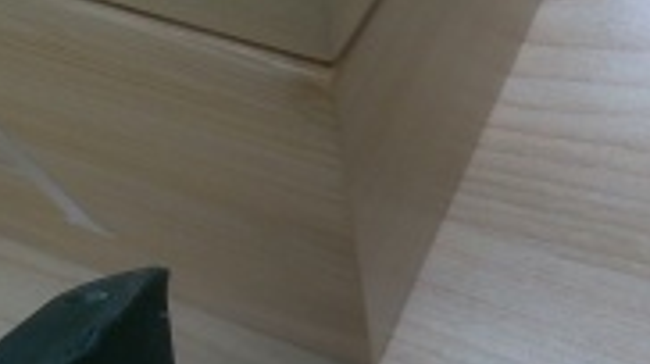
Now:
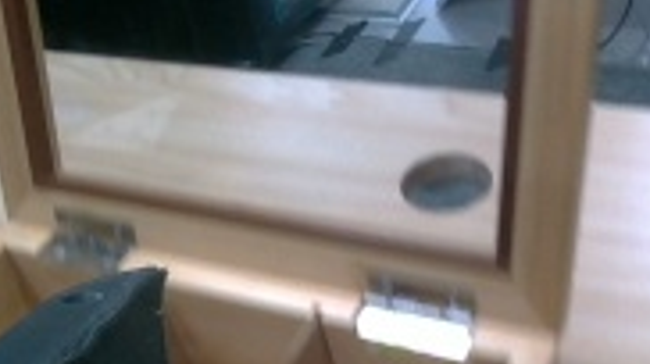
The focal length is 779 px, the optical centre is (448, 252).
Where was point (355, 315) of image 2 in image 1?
out of view
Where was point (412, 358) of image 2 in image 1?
out of view
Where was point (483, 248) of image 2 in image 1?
out of view
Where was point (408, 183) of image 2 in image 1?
out of view
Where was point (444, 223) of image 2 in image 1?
out of view
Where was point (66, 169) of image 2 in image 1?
out of view
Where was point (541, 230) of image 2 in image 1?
out of view
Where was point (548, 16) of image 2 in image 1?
out of view
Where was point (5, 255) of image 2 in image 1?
out of view
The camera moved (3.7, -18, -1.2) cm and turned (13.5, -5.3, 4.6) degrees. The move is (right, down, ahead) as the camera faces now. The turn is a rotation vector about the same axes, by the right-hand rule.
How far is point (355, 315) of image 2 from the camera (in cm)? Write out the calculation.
Same point in image 1: out of view, so can't triangulate
Depth by eye: about 26.0 cm
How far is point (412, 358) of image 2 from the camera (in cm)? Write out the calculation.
Same point in image 1: out of view, so can't triangulate
Depth by eye: about 25.5 cm
